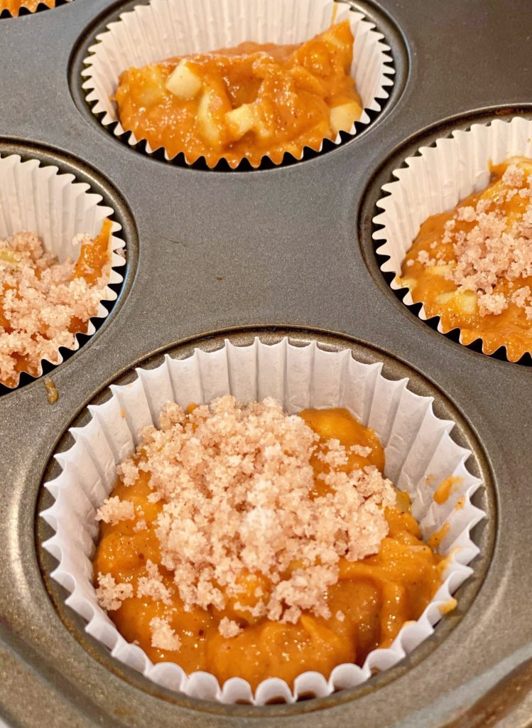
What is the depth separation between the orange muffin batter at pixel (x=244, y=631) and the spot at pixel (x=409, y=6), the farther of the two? 0.082 m
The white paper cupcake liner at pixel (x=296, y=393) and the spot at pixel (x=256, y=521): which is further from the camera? the white paper cupcake liner at pixel (x=296, y=393)
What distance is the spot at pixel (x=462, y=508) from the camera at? 0.171 m
